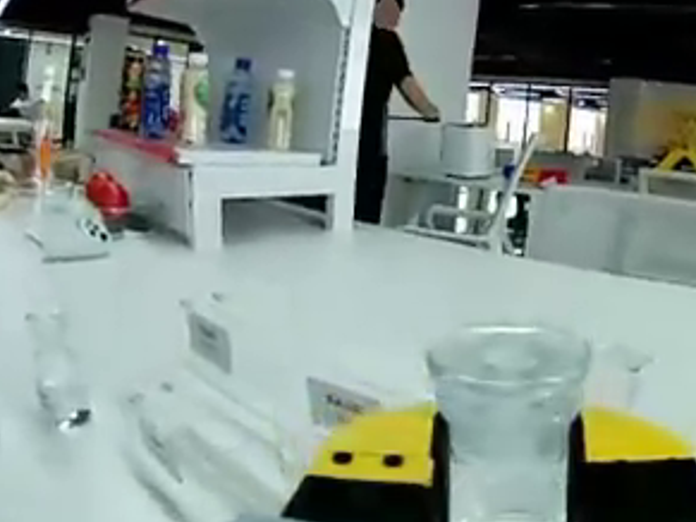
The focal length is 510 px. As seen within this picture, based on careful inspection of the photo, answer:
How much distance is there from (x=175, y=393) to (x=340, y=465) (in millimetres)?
268

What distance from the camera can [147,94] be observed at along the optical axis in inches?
40.99

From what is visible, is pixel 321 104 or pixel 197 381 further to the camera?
pixel 321 104

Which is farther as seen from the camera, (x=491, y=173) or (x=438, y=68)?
(x=438, y=68)

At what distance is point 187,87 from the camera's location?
35.18 inches

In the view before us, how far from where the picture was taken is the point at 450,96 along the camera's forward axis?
330.5 cm

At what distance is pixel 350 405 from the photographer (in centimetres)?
24.2

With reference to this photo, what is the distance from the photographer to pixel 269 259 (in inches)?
33.91

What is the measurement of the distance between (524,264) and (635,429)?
34.16 inches

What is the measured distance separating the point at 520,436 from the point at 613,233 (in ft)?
3.114

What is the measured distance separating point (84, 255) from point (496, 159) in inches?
104.03

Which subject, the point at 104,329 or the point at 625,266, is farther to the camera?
the point at 625,266

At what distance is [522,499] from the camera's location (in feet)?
0.336

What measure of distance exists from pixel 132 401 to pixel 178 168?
55.1 cm

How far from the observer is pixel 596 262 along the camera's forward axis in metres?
0.928

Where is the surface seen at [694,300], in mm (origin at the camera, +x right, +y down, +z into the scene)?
(552, 87, 685)

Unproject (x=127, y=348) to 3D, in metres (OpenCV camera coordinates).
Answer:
(-0.238, 0.098, 0.496)

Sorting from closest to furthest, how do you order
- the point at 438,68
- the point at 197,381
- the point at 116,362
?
the point at 197,381
the point at 116,362
the point at 438,68

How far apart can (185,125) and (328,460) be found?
3.034 feet

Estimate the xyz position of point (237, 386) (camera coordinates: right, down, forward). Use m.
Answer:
(-0.070, 0.076, 0.296)

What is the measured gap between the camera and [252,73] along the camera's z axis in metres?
1.184

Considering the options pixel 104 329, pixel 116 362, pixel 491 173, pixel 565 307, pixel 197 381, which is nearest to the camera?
pixel 197 381

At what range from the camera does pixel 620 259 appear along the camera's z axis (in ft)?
2.940
